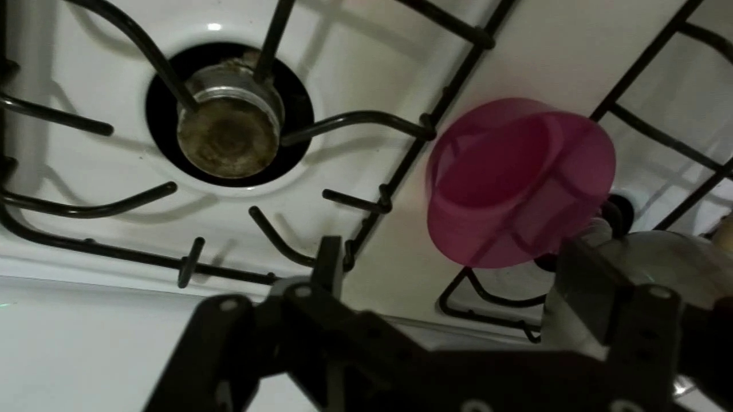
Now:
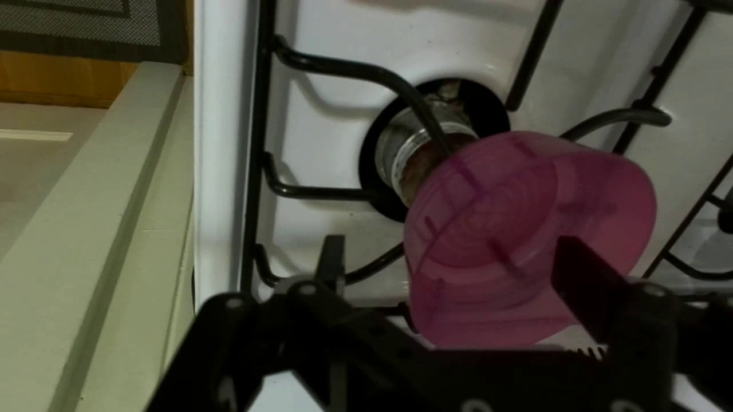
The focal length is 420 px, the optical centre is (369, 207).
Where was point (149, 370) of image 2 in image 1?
out of view
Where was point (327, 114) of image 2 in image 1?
[104, 45]
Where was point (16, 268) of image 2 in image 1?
out of view
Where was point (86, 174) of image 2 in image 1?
out of view
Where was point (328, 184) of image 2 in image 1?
[110, 118]
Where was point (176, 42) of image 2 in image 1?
out of view
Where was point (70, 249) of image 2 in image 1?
out of view
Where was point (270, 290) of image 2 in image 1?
[37, 212]
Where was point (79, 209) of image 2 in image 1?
out of view
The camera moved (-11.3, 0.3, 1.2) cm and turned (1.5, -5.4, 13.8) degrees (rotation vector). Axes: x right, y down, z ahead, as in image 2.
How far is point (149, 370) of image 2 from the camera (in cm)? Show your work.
In image 1: out of view, so can't triangulate
Estimated depth ≈ 34.8 cm
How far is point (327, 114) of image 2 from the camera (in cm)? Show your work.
In image 1: (104, 45)
Lens distortion: small
Without the rotation = (104, 45) rotated by (-1.5, 5.4, -13.8) degrees = (131, 125)
Shift in x = 131 − 327 = -196 px
Pixels from centre = 131 − 369 = -238 px
Depth = (focal length × move right − pixels from centre × move ahead) ÷ shift = (420 × (-11.3) − (-238) × 1.2) ÷ (-196) = (-4746 − (-285.6)) ÷ (-196) = -4460.4 ÷ (-196) = 22.8 cm
